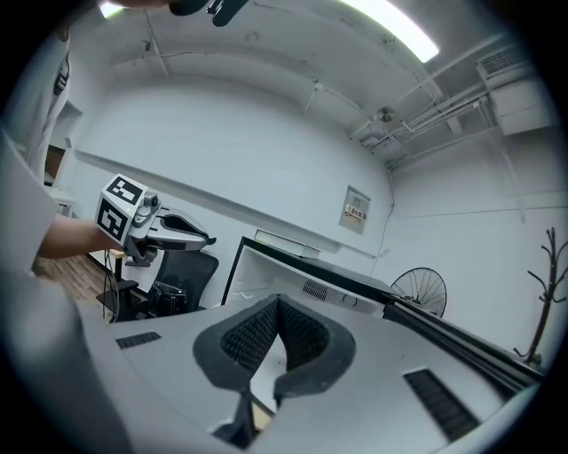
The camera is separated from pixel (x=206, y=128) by 113 centimetres.
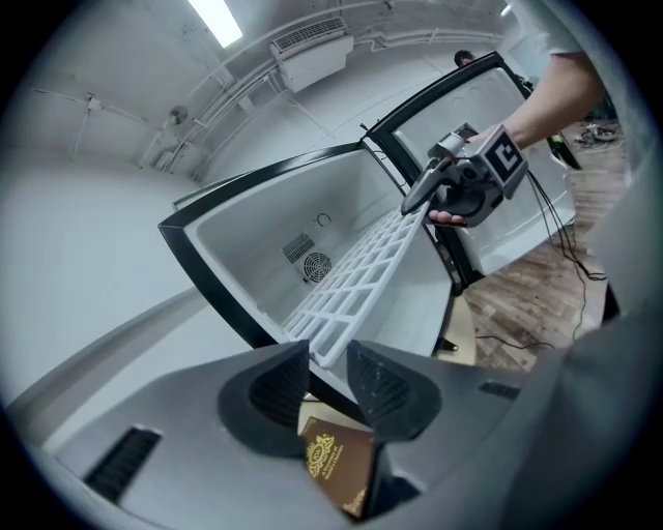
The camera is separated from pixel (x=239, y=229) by 21 centimetres.
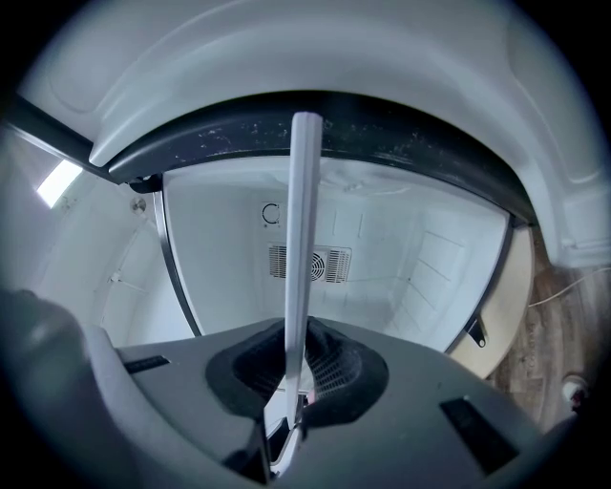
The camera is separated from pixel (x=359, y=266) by 35 centimetres.
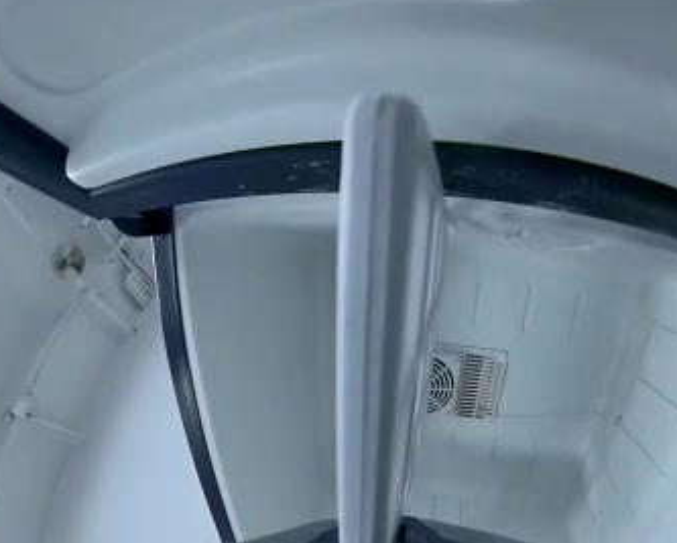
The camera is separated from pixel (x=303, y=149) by 9 centimetres.
